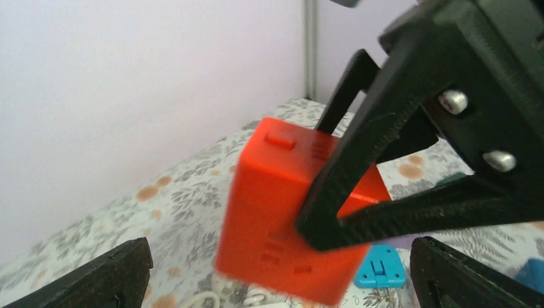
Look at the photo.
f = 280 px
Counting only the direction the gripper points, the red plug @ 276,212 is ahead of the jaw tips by 1.3 cm.
